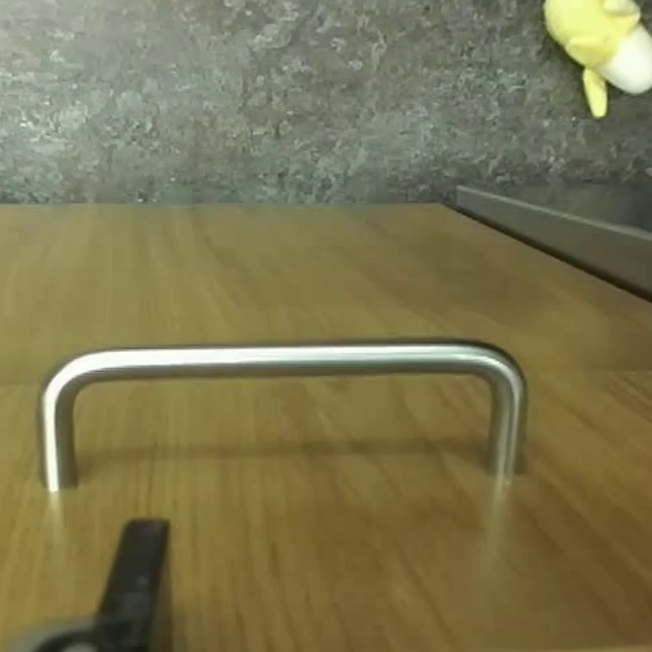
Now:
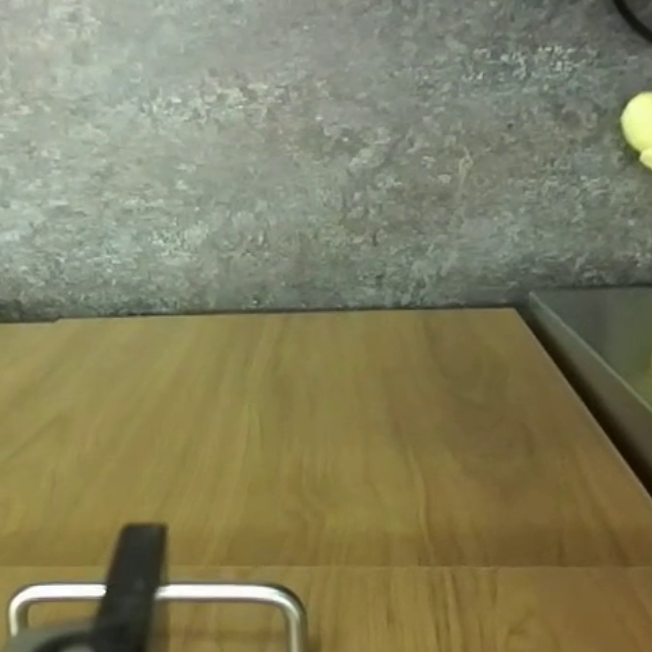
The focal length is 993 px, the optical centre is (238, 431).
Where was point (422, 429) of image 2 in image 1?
[422, 291]
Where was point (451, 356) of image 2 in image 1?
[403, 237]
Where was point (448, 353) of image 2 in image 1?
[398, 235]
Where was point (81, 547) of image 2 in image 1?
hidden
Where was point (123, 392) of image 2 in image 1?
[29, 262]
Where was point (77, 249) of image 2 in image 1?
out of view
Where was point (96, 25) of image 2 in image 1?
out of view
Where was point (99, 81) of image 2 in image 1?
out of view
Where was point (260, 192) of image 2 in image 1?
[149, 70]
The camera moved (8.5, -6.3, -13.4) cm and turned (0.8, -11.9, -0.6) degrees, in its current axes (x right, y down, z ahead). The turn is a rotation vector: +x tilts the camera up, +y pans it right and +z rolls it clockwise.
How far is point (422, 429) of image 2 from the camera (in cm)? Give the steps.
Match in image 1: (422, 291)
Lens distortion: small
Without the rotation = (422, 291) rotated by (-0.8, 11.9, 0.6) degrees = (648, 300)
Shift in x = 648 − 422 = 226 px
Pixels from centre = 648 − 238 = 410 px
Depth = (focal length × move right − pixels from centre × move ahead) / shift = (993 × 8.5 − 410 × (-13.4)) / 226 = (8440.5 − (-5494)) / 226 = 13934.5 / 226 = 61.7 cm
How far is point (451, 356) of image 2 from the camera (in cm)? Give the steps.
Match in image 1: (403, 237)
Lens distortion: small
Without the rotation = (403, 237) rotated by (-0.8, 11.9, 0.6) degrees = (627, 243)
Shift in x = 627 − 451 = 176 px
Pixels from centre = 627 − 238 = 389 px
Depth = (focal length × move right − pixels from centre × move ahead) / shift = (993 × 8.5 − 389 × (-13.4)) / 176 = (8440.5 − (-5212.6)) / 176 = 13653.1 / 176 = 77.6 cm
